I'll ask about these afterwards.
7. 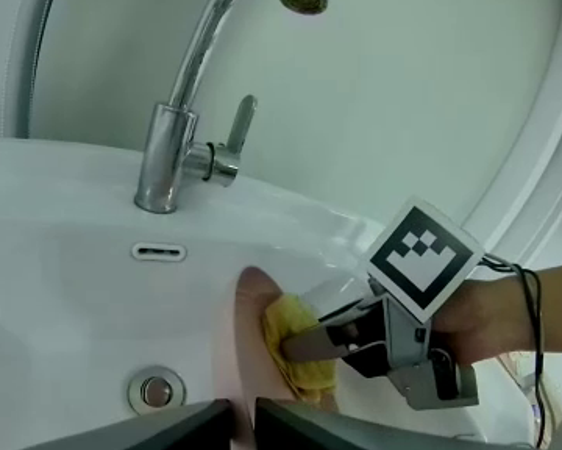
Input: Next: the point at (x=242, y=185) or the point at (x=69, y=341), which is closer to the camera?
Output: point at (x=69, y=341)
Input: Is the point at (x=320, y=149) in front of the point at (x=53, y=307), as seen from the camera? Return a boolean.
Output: false
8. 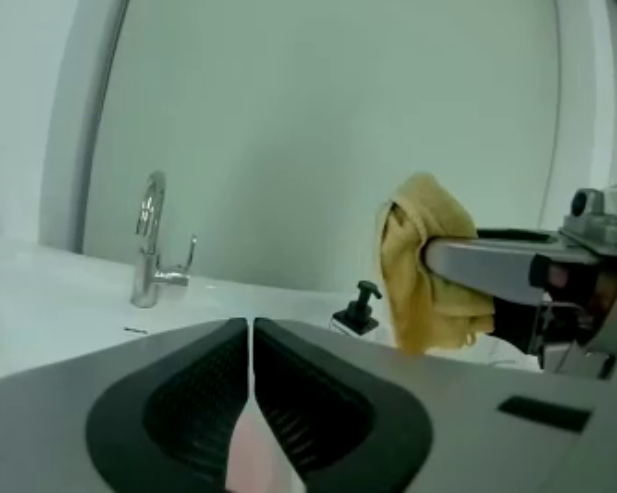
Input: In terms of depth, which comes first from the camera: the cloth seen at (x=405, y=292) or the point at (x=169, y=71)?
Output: cloth seen at (x=405, y=292)
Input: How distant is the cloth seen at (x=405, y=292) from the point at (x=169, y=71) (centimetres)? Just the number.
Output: 65.1
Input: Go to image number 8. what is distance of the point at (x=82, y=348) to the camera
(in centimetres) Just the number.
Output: 39.6
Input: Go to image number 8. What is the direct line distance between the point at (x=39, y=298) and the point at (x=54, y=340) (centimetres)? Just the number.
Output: 8.4
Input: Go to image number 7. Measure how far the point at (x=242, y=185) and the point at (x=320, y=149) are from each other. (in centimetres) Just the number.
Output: 27.1
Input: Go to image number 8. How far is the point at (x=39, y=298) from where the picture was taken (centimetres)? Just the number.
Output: 35.4
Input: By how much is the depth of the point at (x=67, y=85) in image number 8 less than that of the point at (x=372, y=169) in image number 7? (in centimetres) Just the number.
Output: 27.5
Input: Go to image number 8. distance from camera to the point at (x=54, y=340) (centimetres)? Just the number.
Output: 37.6
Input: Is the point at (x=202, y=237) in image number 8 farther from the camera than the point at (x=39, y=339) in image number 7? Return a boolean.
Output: true
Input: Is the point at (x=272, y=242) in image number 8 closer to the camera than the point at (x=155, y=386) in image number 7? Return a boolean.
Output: false
